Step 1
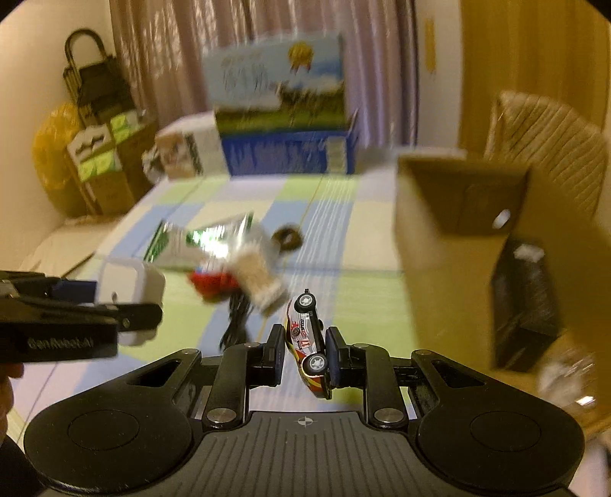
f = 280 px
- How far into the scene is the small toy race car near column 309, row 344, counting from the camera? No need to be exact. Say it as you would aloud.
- one hundred thirty-one millimetres
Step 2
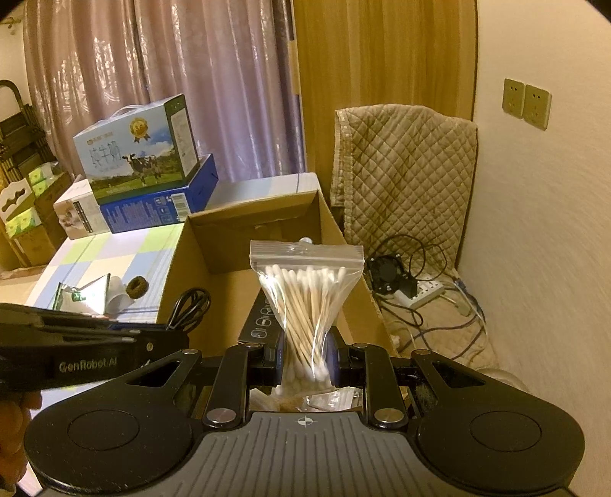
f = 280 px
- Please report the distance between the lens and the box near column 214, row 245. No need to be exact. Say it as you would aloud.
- four hundred fifty-nine millimetres
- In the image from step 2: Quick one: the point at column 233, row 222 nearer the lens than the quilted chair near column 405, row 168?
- yes
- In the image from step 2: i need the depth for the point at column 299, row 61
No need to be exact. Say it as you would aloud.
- five hundred eighty-three millimetres
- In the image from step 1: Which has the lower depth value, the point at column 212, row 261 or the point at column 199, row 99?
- the point at column 212, row 261
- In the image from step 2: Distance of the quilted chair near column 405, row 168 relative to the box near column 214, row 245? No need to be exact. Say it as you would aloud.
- five hundred forty-eight millimetres
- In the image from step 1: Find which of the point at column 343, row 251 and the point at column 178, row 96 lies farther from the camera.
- the point at column 178, row 96
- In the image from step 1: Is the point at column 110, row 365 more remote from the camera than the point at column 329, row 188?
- no
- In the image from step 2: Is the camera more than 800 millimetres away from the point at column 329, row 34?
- no
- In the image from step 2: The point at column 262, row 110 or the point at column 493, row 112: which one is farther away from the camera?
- the point at column 262, row 110
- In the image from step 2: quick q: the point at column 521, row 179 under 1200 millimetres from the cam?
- yes
